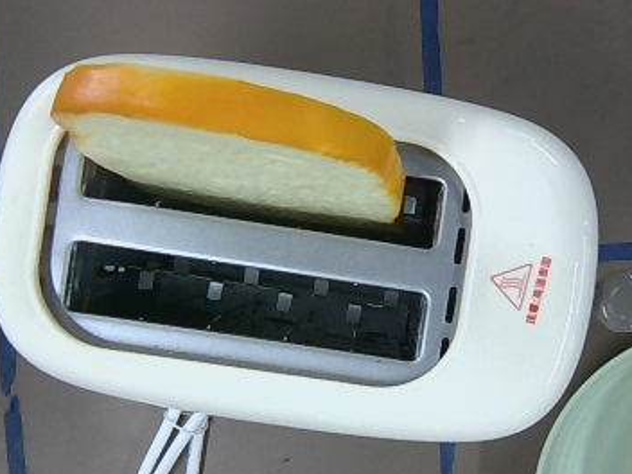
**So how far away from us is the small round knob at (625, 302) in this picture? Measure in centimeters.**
About 31.2 centimeters from the camera.

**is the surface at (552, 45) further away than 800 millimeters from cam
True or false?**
False

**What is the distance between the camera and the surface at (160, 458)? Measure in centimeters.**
I'd say 48.3 centimeters.

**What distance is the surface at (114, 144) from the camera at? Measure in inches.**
10.6 inches.

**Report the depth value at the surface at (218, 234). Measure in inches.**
About 12.2 inches from the camera.

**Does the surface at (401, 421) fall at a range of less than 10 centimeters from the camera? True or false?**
False

